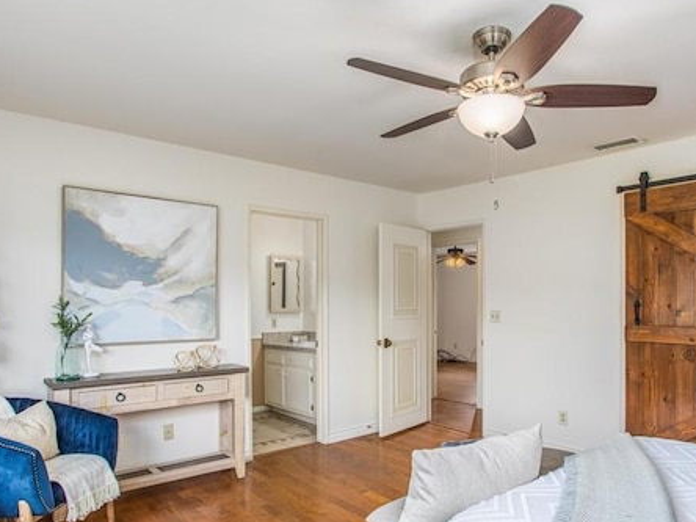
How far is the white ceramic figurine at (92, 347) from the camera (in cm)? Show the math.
Edge pixels: (90, 323), (89, 378)
True span ≈ 34.6 cm
Span in the image = √((90 − 89)² + (378 − 323)²) = 55 px
Focal length ≈ 490 px
Depth = focal length × true span / span in the image = 490 × 34.6 / 55 = 308.3 cm
